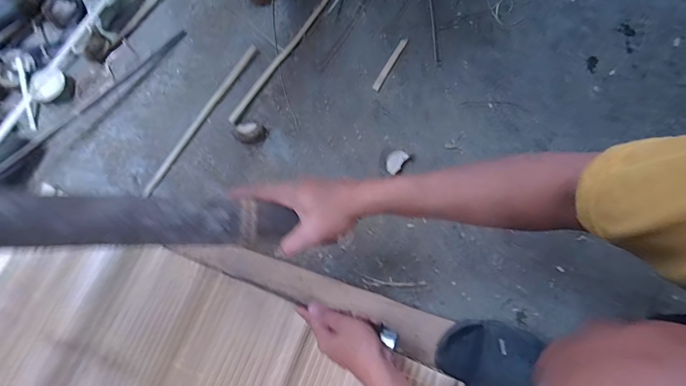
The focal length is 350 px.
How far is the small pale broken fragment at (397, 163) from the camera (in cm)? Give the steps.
Edges: (403, 150), (387, 171)
Actual size ≈ 5.3 cm
Size in pixels = √((403 − 387)² + (171 − 150)²) = 26 px
Depth = focal length × actual size ÷ size in pixels = 350 × 5.3 ÷ 26 = 71.3 cm
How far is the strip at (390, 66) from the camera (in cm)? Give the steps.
Edges: (405, 38), (374, 90)
Actual size ≈ 13.6 cm
Size in pixels = √((405 − 374)² + (90 − 38)²) = 61 px
Depth = focal length × actual size ÷ size in pixels = 350 × 13.6 ÷ 61 = 78.0 cm
